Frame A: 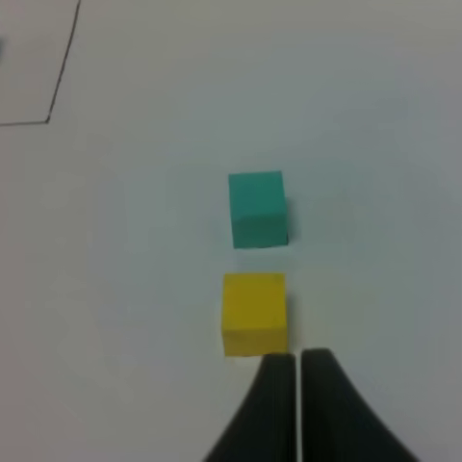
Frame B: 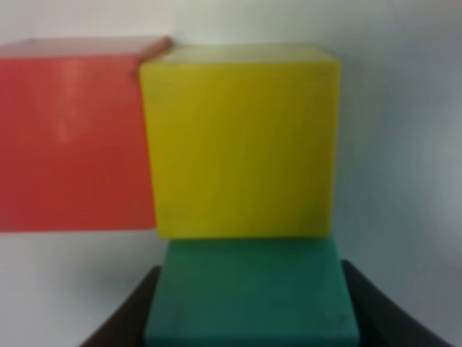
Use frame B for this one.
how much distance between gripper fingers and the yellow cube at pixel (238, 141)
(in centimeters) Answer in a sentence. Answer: It's 4.4 centimetres.
